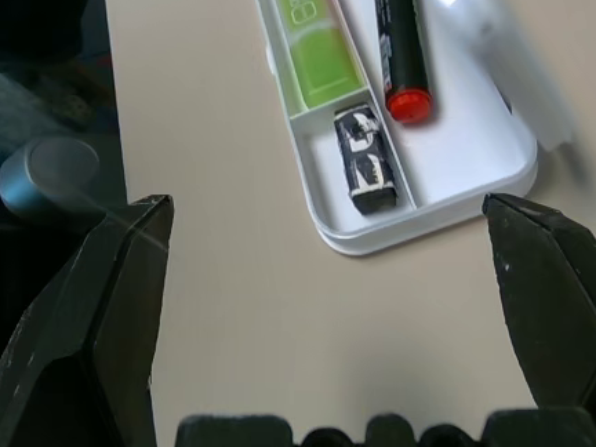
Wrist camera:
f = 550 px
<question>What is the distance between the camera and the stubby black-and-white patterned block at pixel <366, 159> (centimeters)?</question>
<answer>Maybe 21.1 cm.</answer>
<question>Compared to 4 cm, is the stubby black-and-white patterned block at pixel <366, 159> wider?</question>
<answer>No</answer>
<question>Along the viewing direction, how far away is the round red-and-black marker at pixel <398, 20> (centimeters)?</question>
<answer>Estimated at 23.4 cm.</answer>
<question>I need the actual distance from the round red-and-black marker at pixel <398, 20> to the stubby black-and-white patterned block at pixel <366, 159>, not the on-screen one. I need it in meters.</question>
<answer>approx 0.068 m</answer>
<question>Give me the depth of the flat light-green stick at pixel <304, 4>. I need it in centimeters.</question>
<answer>Somewhere near 26.5 cm.</answer>
